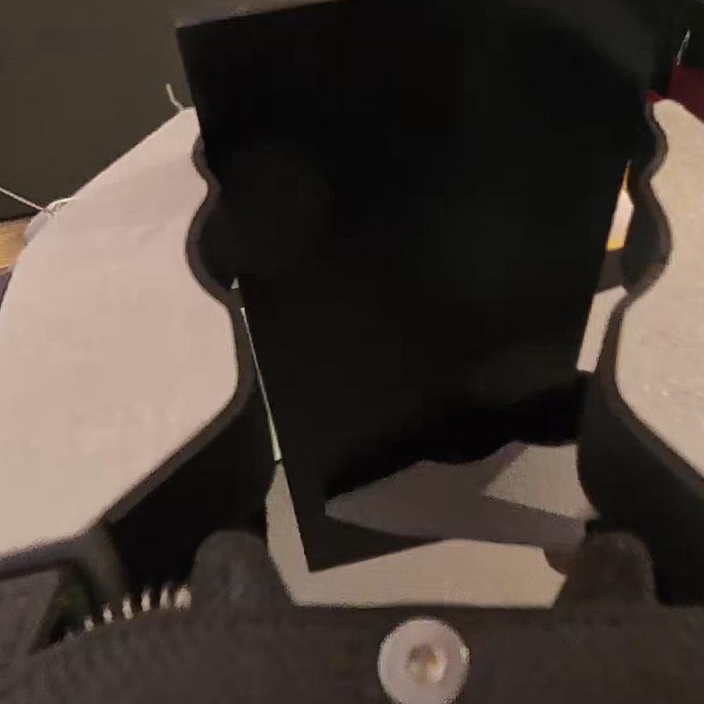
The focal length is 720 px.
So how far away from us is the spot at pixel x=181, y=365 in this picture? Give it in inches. It's about 3.2 inches away.
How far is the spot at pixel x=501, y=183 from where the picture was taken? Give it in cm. About 12.3 centimeters.
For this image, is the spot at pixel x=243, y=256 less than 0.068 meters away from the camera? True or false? false
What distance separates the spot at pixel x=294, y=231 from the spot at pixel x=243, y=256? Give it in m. Somewhere around 0.010 meters.
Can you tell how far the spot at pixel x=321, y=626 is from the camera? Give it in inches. The depth is 2.3 inches.
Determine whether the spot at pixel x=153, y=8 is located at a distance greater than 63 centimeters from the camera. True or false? false
